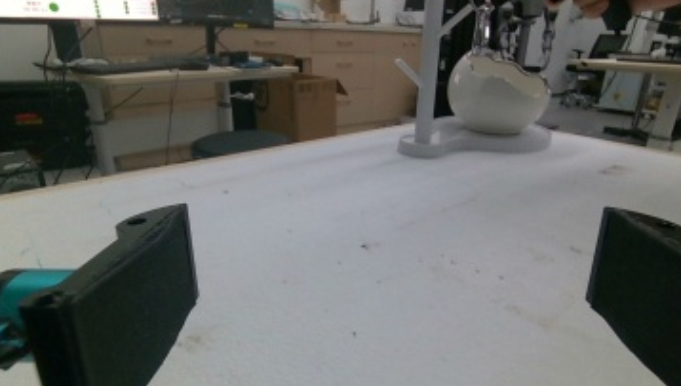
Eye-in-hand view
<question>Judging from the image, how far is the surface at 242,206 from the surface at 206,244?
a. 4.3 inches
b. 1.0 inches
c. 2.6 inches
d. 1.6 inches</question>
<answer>c</answer>
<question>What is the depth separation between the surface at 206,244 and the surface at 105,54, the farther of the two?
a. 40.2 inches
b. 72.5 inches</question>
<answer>b</answer>
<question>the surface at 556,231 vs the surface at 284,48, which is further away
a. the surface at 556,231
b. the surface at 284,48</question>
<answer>b</answer>
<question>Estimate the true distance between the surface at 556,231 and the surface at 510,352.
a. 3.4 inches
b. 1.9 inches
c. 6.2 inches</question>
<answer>c</answer>
